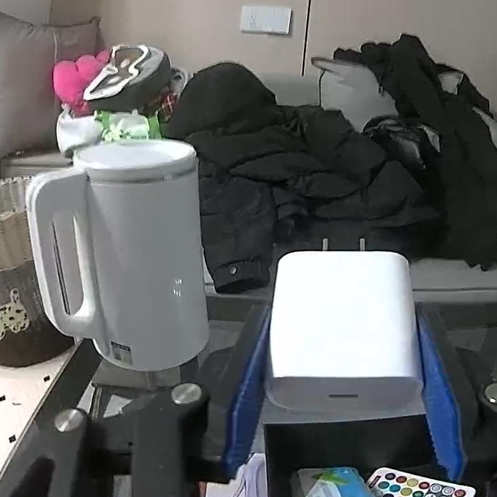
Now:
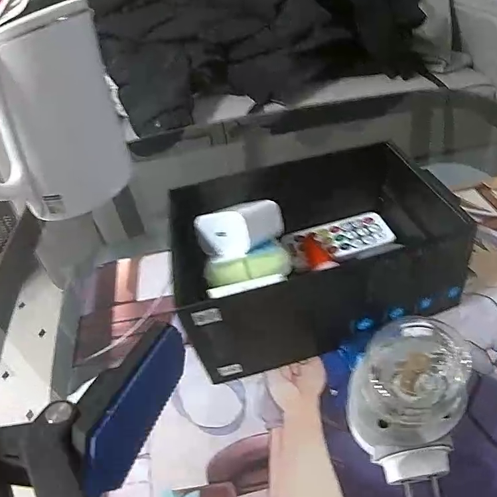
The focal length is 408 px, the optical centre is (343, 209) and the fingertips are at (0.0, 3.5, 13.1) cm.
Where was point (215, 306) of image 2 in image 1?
out of view
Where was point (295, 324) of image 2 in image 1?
out of view
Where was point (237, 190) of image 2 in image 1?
[340, 445]
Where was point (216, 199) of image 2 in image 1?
[318, 449]
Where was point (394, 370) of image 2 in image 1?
out of view
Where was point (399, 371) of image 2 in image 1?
out of view
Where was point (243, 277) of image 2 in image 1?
out of view
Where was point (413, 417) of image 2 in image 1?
out of view
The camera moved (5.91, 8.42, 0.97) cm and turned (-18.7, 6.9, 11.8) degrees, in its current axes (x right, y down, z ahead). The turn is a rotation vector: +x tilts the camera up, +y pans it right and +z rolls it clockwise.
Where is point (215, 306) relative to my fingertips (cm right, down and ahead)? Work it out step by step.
Same point in image 1: out of view, so can't triangulate
Estimated depth ≈ 18.6 cm
Right of the camera ≈ -6.2 cm
Down from the camera ≈ 4.7 cm
From the fingertips = (right, down, depth) − fingertips = (-6.2, 4.7, 18.6) − (0.0, 3.5, 13.1) = (-6.2, 1.2, 5.5) cm
Would the fingertips close on that exact spot? no
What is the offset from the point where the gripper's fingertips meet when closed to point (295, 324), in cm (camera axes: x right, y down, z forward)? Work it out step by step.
Same point in image 1: out of view, so can't triangulate
Estimated depth ≈ 21.5 cm
Right of the camera ≈ -2.6 cm
Down from the camera ≈ 6.3 cm
From the fingertips = (right, down, depth) − fingertips = (-2.6, 6.3, 21.5) − (0.0, 3.5, 13.1) = (-2.6, 2.8, 8.4) cm
Would the fingertips close on that exact spot? no
